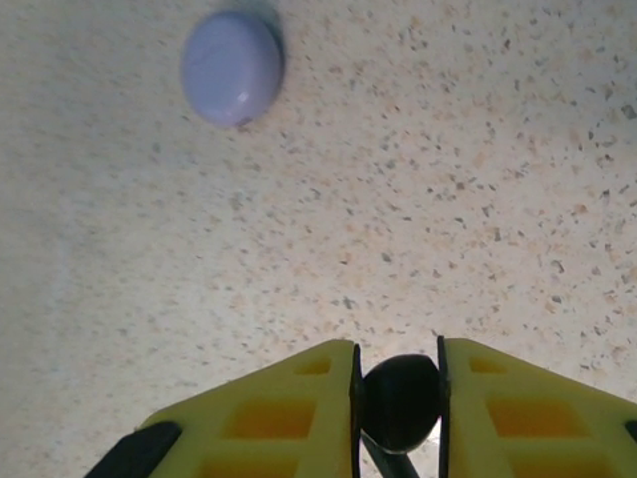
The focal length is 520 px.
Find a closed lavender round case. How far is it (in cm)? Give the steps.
Position in the image: (233, 65)
Edge pixels: (232, 11), (232, 125)
Size in the image = 125 - 11 = 114 px
Physical size ≈ 4.7 cm
Distance = focal length * physical size / size in the image = 520 * 4.7 / 114 = 21.4 cm
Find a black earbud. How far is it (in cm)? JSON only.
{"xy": [403, 400], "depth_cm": 8.4}
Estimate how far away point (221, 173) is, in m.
0.243
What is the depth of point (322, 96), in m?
0.212
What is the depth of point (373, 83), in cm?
19.9
